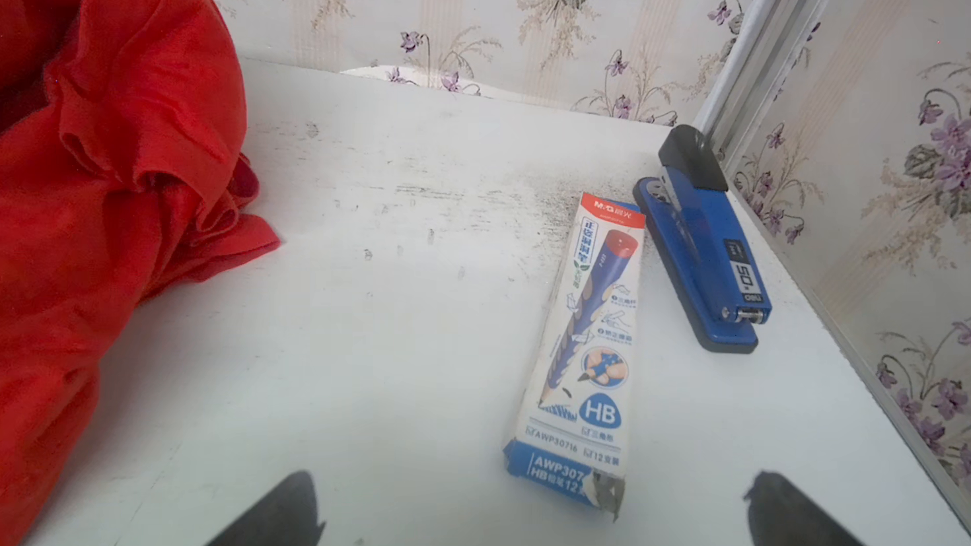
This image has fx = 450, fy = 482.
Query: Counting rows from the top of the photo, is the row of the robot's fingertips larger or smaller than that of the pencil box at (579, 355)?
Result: Larger.
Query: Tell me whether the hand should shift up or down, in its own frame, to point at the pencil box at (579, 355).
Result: down
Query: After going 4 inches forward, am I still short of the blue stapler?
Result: Yes.
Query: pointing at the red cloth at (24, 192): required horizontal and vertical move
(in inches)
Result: 7 to the left / 1 up
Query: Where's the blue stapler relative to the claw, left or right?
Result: right
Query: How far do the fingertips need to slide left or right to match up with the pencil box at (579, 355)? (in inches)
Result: 1 to the right
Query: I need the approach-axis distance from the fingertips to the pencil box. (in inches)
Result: 4
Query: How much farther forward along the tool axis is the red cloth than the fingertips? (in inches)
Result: 3
